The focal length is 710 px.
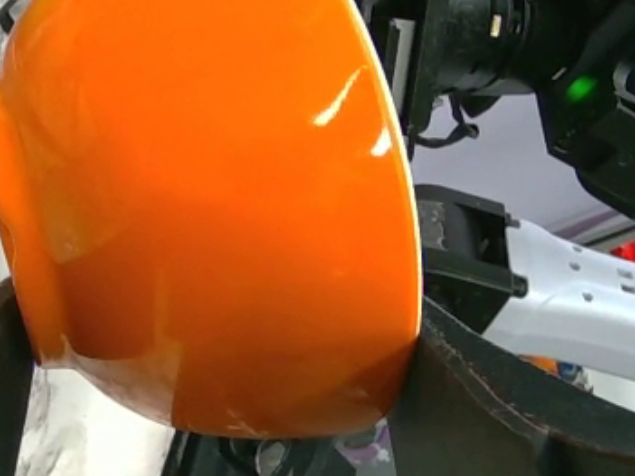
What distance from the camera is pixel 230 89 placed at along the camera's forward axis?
0.343ft

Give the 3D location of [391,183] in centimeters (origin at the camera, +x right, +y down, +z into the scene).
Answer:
(1.1, -0.8, 10.8)

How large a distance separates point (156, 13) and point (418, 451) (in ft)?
0.27

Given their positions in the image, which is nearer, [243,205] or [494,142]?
[243,205]

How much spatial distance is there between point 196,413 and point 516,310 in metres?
0.27

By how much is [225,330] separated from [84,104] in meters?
0.04

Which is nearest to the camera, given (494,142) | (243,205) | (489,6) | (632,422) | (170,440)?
(632,422)

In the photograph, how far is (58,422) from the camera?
30.3 centimetres

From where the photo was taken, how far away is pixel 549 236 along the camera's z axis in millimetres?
408

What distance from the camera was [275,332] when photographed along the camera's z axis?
11.3 centimetres

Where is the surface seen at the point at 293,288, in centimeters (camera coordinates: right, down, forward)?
(-0.4, 0.8, 11.0)

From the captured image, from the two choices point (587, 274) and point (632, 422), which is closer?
point (632, 422)

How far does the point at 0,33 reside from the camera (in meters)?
0.35

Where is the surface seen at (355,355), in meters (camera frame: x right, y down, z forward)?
(0.006, 0.019, 0.117)

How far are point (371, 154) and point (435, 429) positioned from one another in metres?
0.04

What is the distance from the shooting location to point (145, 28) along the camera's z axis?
108 mm

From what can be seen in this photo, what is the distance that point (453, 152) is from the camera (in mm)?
703

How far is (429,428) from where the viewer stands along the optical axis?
0.364 ft

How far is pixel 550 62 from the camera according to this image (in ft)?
0.91

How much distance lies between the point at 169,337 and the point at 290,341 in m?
0.02

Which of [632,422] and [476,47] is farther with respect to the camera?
[476,47]

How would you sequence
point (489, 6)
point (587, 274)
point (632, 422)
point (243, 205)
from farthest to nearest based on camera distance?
point (587, 274) → point (489, 6) → point (243, 205) → point (632, 422)

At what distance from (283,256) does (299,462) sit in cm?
32.8
